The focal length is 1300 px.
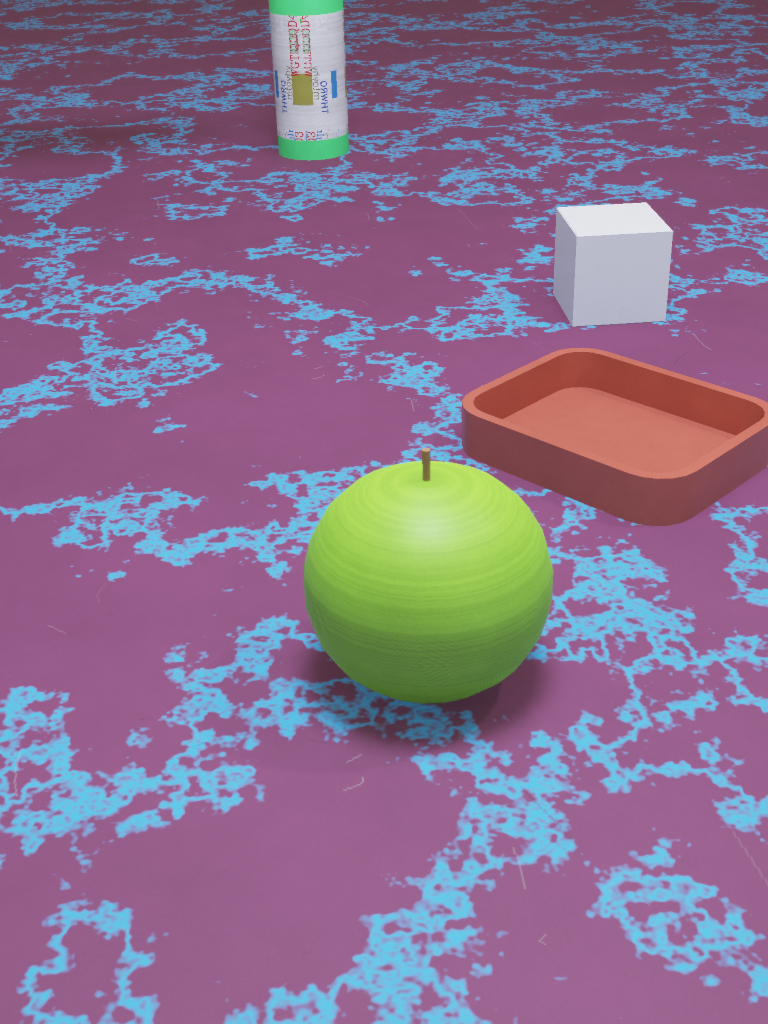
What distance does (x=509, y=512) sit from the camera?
39.2 centimetres

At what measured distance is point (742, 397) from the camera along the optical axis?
0.561m

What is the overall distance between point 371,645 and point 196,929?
9.4cm

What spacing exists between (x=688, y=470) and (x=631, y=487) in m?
0.023

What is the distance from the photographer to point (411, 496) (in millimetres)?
389

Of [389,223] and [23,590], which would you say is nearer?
[23,590]

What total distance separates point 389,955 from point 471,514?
12.7 centimetres

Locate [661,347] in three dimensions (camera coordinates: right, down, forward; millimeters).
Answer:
(142, -84, 666)

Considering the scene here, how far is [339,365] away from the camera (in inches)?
25.86

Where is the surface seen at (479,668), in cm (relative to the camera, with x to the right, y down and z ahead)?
(2.8, 4.7, 38.7)

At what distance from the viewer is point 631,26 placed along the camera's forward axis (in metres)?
1.473

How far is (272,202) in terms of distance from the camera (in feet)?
2.982

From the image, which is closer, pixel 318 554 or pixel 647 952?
pixel 647 952

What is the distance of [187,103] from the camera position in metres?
1.191

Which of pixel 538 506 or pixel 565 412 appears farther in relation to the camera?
pixel 565 412

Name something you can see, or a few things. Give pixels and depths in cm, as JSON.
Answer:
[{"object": "block", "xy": [612, 264], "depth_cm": 67.7}]

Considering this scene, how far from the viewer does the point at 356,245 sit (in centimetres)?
82.2

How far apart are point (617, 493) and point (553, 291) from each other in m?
0.251
